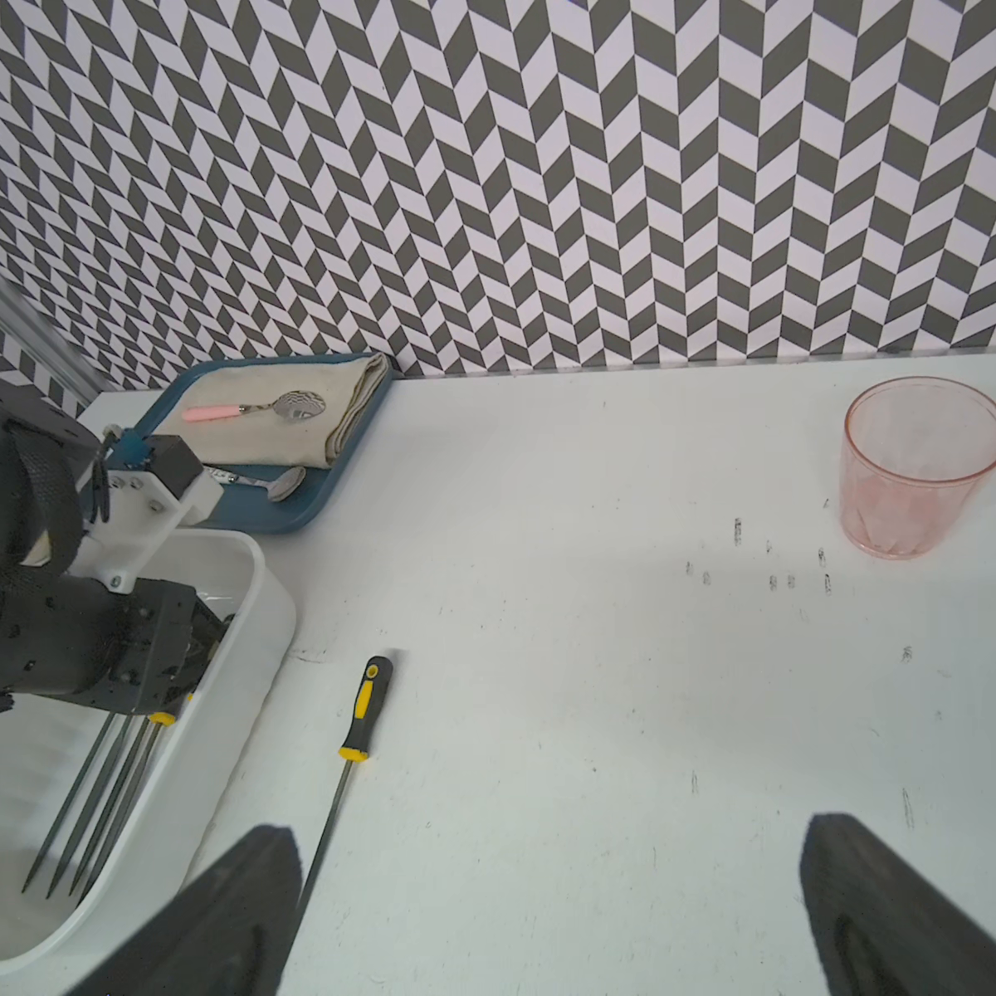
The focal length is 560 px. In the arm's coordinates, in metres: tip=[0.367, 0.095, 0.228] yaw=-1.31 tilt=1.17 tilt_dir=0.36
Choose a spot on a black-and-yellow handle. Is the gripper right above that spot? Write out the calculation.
Black-and-yellow handle: at (376, 676)
Where the gripper would land: (630, 951)
Offset right in the picture ≈ -0.141 m
Offset up in the picture ≈ 0.135 m
Picture right, in the arm's axes = (cos(yaw), sin(yaw)) = (cos(-1.31), sin(-1.31)) = (0.258, -0.966)
Picture up, in the arm's axes = (-sin(yaw), cos(yaw)) = (0.966, 0.258)
Move = offset right × picture right + offset up × picture up = -0.141 × (0.258, -0.966) + 0.135 × (0.966, 0.258) = (0.094, 0.171) m
Target = tip + move = (0.367, 0.095) + (0.094, 0.171) = (0.461, 0.266) m
Length of the move = √(0.094² + 0.171²) = 0.195 m
Lined up (within 0.02 m)? 0.195 ≥ 0.02, so no
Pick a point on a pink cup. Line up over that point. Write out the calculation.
Pink cup: at (924, 427)
Where the gripper would land: (630, 951)
Offset right in the picture ≈ 0.200 m
Offset up in the picture ≈ 0.221 m
Picture right, in the arm's axes = (cos(yaw), sin(yaw)) = (cos(-1.31), sin(-1.31)) = (0.258, -0.966)
Picture up, in the arm's axes = (-sin(yaw), cos(yaw)) = (0.966, 0.258)
Move = offset right × picture right + offset up × picture up = 0.200 × (0.258, -0.966) + 0.221 × (0.966, 0.258) = (0.265, -0.136) m
Target = tip + move = (0.367, 0.095) + (0.265, -0.136) = (0.632, -0.041) m
Length of the move = √(0.265² + (-0.136)²) = 0.298 m
Lined up already (within 0.02 m)? 0.298 ≥ 0.02, so no
